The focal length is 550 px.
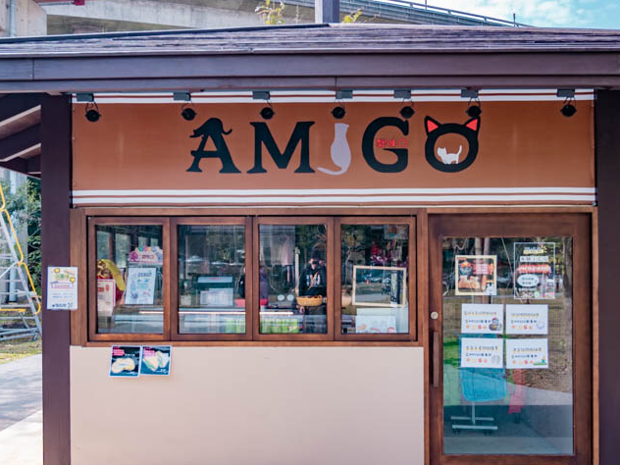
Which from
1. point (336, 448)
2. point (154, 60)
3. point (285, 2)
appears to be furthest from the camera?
point (285, 2)

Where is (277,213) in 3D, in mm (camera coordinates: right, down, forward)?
(-270, -153, 4526)

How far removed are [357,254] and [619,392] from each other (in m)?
2.40

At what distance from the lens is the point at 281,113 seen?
460 centimetres

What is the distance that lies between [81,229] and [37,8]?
386 inches

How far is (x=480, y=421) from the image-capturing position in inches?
178

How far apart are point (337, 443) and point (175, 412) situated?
4.44ft

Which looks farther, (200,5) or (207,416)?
(200,5)

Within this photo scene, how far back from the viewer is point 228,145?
4.59 m

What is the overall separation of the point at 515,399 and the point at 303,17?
1890 centimetres

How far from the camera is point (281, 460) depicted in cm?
435

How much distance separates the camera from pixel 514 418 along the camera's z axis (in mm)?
4534

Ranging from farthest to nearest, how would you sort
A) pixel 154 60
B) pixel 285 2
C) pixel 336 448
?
pixel 285 2
pixel 336 448
pixel 154 60

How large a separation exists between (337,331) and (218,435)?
4.23 ft

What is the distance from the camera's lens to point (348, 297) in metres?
4.51

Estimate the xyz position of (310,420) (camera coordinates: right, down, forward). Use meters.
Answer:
(0.00, 1.53, 4.37)

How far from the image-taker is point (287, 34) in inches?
186

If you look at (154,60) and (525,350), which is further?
(525,350)

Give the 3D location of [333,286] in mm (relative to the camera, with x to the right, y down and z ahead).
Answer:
(190, 451, 4487)

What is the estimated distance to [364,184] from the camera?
4502 millimetres

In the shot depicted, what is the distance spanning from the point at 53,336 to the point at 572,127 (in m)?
4.59

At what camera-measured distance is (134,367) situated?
14.6ft

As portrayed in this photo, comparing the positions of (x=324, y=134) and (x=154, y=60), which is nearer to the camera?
(x=154, y=60)
